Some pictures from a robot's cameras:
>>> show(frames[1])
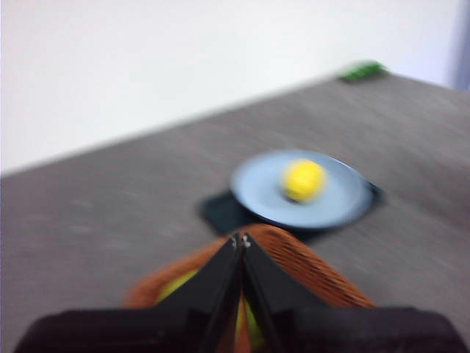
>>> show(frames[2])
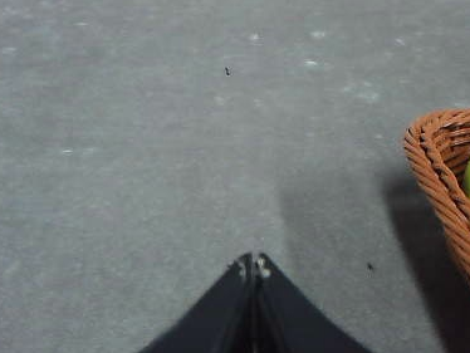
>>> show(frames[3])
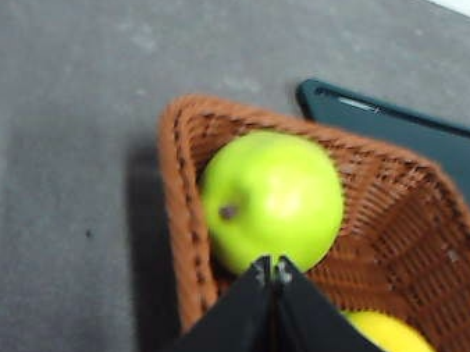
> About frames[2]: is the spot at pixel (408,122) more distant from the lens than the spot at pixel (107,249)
Yes
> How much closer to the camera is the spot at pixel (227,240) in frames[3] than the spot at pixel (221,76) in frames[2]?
9 inches
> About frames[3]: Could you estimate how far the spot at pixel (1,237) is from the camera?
12 inches
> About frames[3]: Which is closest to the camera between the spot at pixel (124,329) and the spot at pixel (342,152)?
The spot at pixel (124,329)
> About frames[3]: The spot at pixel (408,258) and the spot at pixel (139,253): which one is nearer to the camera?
The spot at pixel (139,253)
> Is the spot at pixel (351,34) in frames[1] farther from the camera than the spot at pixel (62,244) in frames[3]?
Yes
